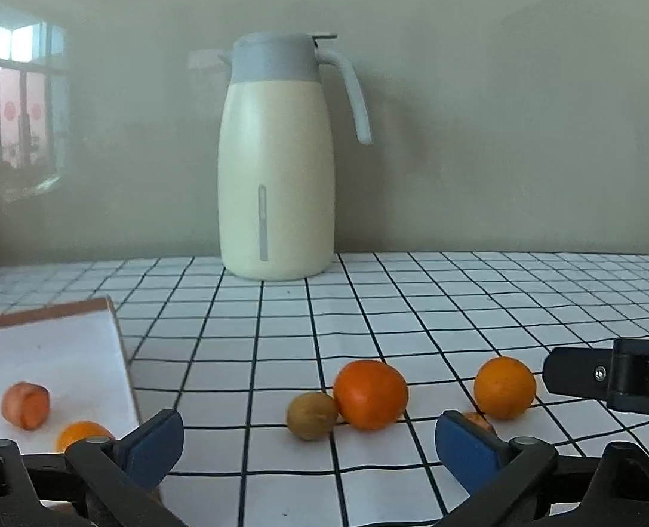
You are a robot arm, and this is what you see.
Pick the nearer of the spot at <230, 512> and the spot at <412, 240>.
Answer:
spot at <230, 512>
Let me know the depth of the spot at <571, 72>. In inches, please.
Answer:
22.8
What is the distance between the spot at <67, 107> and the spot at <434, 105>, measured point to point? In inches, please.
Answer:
20.3
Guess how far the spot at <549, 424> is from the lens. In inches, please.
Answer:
9.4
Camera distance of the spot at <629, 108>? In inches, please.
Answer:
23.5
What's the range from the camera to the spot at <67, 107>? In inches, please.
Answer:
21.1
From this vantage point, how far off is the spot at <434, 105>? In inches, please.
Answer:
22.9
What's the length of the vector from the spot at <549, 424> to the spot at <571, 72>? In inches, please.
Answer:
22.9
